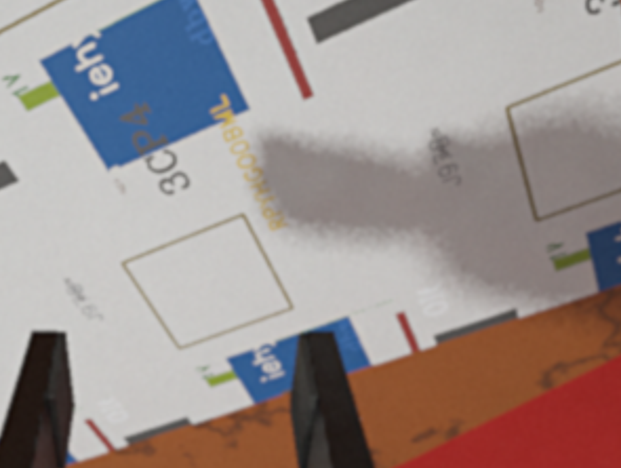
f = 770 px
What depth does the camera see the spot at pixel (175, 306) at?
The camera is 29.4 centimetres from the spot at pixel (175, 306).

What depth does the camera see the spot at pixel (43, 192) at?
The camera is 25.8 centimetres from the spot at pixel (43, 192).

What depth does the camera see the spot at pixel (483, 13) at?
The camera is 24.6 centimetres from the spot at pixel (483, 13).

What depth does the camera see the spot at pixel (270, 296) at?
The camera is 29.7 centimetres from the spot at pixel (270, 296).

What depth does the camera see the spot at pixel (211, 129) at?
The camera is 25.4 centimetres from the spot at pixel (211, 129).

